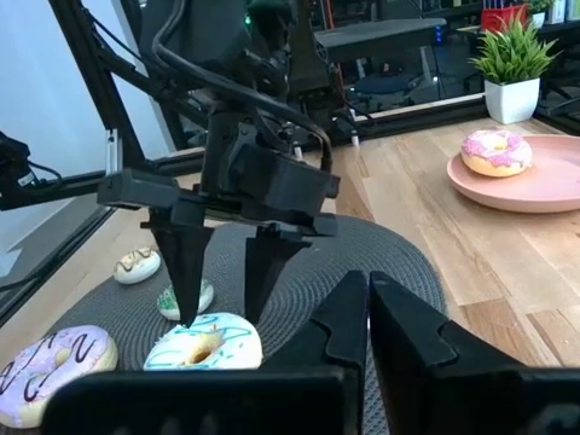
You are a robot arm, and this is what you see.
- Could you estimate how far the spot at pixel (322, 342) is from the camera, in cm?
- The depth is 6.5 cm.
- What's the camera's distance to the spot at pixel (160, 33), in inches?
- I'd say 9.2 in.
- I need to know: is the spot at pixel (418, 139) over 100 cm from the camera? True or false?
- False
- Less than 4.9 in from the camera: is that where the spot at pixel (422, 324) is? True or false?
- True
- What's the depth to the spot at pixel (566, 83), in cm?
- Around 289.7 cm.
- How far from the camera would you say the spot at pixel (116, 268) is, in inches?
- Its depth is about 18.0 in.
